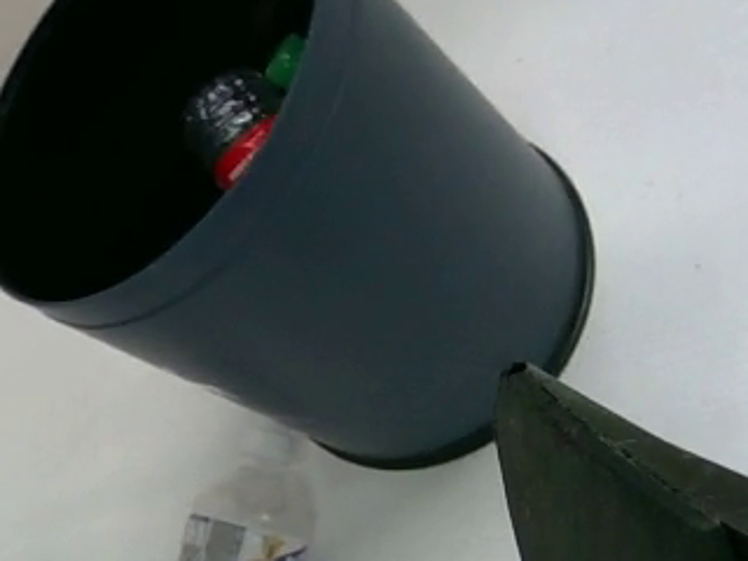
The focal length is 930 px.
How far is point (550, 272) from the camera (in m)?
0.491
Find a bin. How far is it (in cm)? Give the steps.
Position in the image: (393, 291)
Endpoints: (129, 352), (443, 51)
Size in the image = √((443 - 129)² + (352 - 51)²) = 435 px
Actual size ≈ 20.0 cm
Distance from the camera = focal length · actual size / size in the image = 930 · 20.0 / 435 = 42.8 cm
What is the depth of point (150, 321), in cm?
38.5
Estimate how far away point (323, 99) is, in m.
0.350
